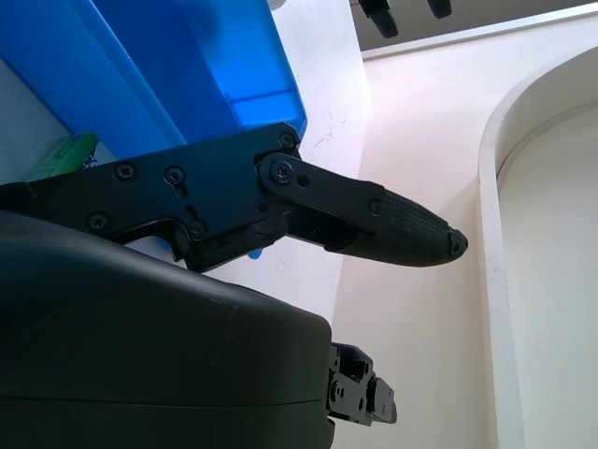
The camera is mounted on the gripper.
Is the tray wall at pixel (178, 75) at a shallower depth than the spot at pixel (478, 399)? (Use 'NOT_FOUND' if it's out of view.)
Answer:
Yes.
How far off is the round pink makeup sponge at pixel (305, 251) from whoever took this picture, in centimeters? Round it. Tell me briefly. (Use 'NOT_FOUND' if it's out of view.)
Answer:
NOT_FOUND
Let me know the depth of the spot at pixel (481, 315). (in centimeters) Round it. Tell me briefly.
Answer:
The depth is 88 centimeters.
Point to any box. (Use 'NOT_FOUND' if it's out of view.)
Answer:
(65, 155)
